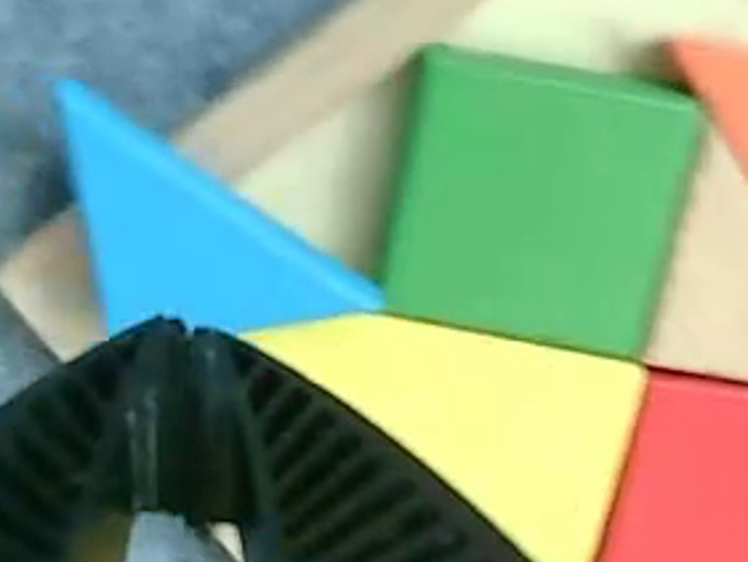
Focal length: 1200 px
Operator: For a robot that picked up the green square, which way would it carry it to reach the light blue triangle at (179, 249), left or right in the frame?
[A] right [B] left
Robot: [B] left
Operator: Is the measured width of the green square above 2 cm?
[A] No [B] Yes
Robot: [B] Yes
